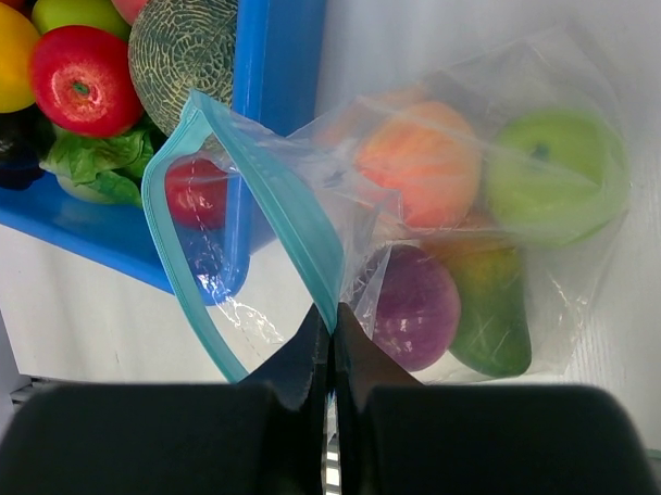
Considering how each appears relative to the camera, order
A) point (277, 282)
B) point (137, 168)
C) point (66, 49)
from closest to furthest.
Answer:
point (66, 49) → point (137, 168) → point (277, 282)

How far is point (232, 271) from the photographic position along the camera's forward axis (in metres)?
0.272

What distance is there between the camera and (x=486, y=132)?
280mm

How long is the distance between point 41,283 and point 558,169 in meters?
0.678

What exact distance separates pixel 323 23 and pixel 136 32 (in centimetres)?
13.8

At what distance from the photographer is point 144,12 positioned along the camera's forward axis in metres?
0.273

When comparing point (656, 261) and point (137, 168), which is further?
point (137, 168)

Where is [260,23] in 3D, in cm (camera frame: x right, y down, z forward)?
(-3.8, -12.2, 23.3)

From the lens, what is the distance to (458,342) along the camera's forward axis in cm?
26.8

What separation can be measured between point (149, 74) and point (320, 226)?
20.5 centimetres

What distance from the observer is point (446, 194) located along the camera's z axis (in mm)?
262

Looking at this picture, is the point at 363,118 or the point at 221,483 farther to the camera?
the point at 363,118

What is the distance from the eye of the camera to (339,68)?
0.342 metres

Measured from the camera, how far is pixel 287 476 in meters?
0.051

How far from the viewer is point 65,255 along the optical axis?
57.8 cm

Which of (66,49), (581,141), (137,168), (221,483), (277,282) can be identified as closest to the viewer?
(221,483)

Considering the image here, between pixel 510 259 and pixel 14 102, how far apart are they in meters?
0.384

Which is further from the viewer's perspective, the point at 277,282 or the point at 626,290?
the point at 277,282

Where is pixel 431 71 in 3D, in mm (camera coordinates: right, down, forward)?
(73, -129, 310)

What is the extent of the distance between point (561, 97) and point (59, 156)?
1.325 feet

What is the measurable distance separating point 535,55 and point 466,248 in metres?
0.136

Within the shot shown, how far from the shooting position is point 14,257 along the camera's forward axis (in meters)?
0.642

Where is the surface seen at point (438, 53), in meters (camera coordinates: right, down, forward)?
(0.078, -0.139, 0.305)
